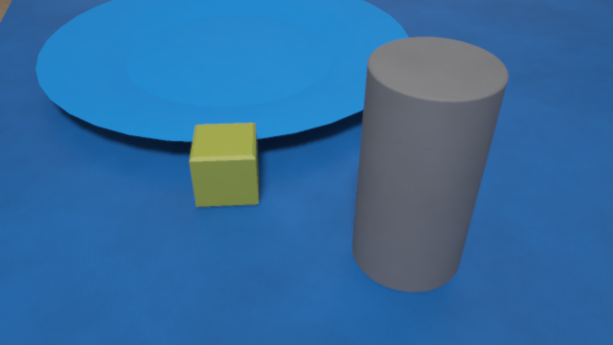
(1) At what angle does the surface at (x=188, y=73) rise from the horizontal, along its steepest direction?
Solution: 0 deg
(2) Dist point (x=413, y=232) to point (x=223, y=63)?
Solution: 21.6 centimeters
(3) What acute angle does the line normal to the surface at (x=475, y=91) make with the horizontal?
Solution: 89 deg
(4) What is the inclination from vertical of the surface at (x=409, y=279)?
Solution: 0 deg
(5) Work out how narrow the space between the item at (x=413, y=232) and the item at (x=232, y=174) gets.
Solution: 4.9 centimeters
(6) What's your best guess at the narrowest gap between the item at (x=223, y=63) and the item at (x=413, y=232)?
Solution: 6.1 centimeters
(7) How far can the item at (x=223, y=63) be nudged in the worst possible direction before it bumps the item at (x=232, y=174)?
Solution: 0.4 centimeters
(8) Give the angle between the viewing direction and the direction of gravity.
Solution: 52 deg
